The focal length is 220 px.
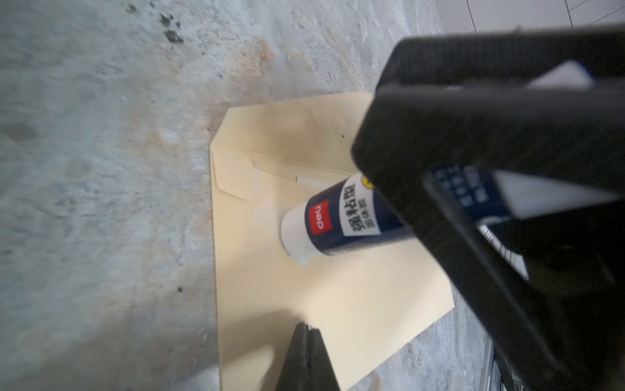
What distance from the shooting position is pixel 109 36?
0.07 meters

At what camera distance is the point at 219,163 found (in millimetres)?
90

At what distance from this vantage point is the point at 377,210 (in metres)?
0.06

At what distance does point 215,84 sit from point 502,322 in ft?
0.40

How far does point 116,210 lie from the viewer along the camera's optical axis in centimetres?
6.6

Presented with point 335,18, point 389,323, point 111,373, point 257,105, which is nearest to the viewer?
point 111,373

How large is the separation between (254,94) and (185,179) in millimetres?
54

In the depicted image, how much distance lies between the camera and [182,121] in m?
0.08

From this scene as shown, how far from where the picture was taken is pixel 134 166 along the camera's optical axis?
0.07 m

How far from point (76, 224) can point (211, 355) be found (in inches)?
2.19

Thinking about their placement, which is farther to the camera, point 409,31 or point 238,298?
point 409,31

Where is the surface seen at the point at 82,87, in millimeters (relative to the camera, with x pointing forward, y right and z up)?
(67, -67, 35)

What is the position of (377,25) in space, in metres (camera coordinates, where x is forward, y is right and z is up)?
(0.229, 0.079, 0.178)

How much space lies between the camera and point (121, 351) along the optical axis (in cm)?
6.1

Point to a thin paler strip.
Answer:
(314, 181)

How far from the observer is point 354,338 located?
119 millimetres

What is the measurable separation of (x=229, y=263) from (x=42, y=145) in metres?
0.06

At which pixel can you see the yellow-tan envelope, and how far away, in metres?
(338, 305), 0.115 metres

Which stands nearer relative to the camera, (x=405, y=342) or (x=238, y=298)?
(x=238, y=298)
